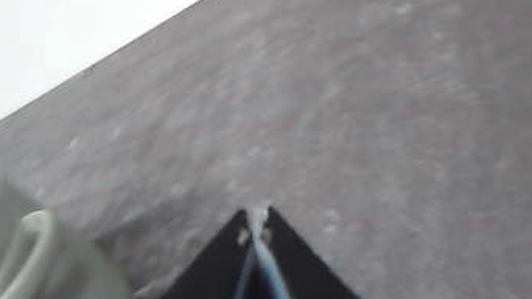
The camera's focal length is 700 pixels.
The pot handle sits 21.6 cm from the gripper's fingertips.
